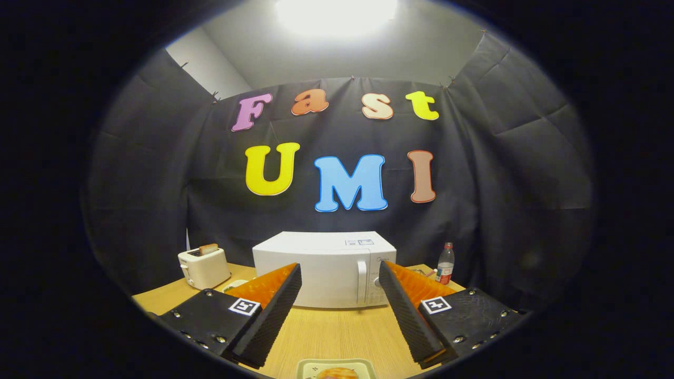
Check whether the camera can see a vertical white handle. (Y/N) Y
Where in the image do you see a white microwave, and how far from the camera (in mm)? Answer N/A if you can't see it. <320, 268>, 409 millimeters
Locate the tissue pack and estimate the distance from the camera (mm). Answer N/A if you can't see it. N/A
